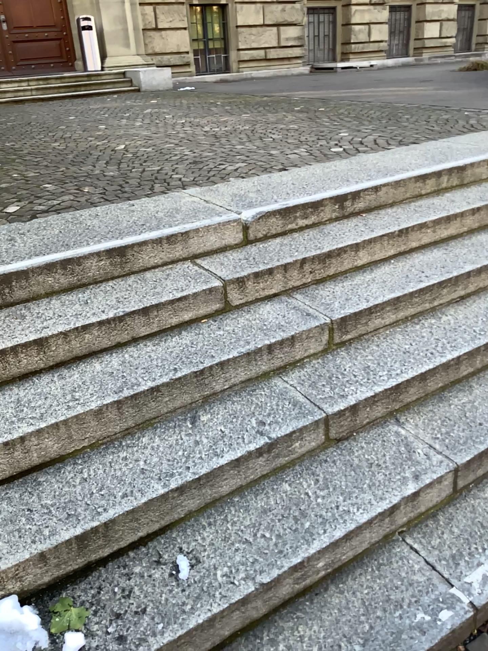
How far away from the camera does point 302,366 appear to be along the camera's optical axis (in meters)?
2.19

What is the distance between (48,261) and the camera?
7.25 feet

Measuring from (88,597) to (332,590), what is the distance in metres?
0.71

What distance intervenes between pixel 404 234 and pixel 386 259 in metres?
0.24

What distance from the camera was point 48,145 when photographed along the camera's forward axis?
15.7 feet

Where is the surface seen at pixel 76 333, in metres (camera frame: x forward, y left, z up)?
(2.01, 0.63, -0.06)

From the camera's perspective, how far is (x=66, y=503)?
62.8 inches

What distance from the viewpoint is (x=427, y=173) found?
330 cm

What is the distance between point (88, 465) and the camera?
1.74 metres

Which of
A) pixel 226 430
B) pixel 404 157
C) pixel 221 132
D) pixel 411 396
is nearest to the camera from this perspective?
pixel 226 430

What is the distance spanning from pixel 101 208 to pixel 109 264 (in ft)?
2.24

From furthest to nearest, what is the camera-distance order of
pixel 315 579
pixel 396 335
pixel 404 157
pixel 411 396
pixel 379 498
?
pixel 404 157 > pixel 396 335 > pixel 411 396 > pixel 379 498 > pixel 315 579

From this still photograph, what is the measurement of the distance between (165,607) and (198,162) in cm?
305

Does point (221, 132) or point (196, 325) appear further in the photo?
point (221, 132)

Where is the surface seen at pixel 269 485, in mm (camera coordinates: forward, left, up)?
(1813, -90, -565)

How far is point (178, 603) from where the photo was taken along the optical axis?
4.74 feet

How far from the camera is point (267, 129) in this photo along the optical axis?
194 inches

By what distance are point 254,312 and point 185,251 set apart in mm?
457

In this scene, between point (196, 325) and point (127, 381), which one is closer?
point (127, 381)

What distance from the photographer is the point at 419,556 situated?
5.59 feet

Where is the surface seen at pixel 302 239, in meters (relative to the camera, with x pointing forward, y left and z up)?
(2.69, -0.30, 0.40)

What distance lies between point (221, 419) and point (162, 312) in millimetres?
535

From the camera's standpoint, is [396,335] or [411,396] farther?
[396,335]
